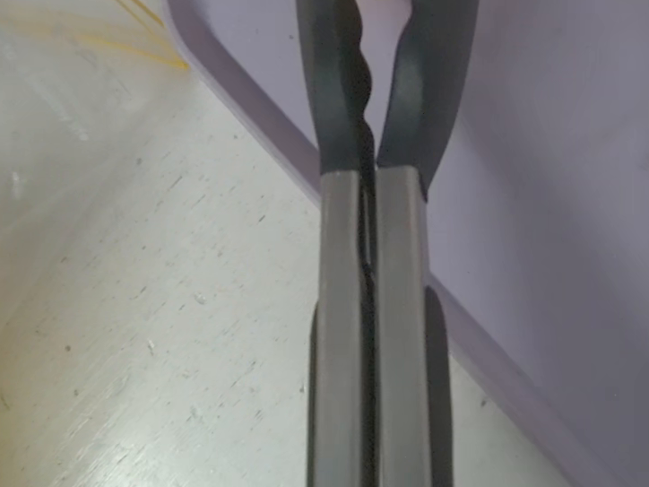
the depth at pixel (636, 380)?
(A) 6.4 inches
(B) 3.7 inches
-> (A) 6.4 inches
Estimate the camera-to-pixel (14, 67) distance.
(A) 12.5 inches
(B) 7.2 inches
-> (B) 7.2 inches
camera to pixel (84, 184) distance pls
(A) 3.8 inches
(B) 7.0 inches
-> (B) 7.0 inches
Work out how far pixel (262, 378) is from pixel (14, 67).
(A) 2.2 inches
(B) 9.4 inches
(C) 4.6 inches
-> (C) 4.6 inches
